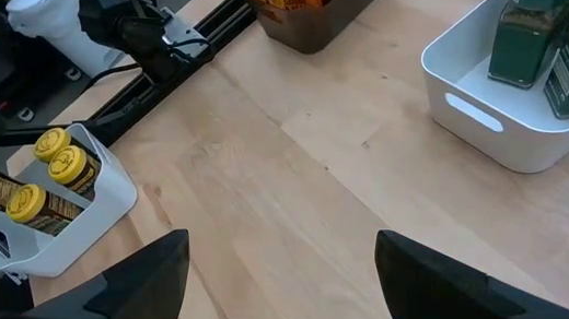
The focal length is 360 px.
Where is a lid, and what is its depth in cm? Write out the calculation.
Location: (68, 163)
Opposite edges: (53, 178), (81, 150)
Size in the image = sqrt((81 - 53)^2 + (178 - 150)^2) = 40 px
Real size: about 5.0 cm
Depth = focal length * real size / size in the image = 360 * 5.0 / 40 = 45.0 cm
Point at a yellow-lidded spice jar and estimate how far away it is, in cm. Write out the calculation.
Location: (39, 209)
Opposite edges: (34, 228), (52, 193)
Size in the image = sqrt((52 - 34)^2 + (228 - 193)^2) = 39 px
Real size: about 4.9 cm
Depth = focal length * real size / size in the image = 360 * 4.9 / 39 = 45.2 cm
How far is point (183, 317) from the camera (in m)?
0.395
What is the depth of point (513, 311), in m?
0.061
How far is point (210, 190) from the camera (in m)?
0.461
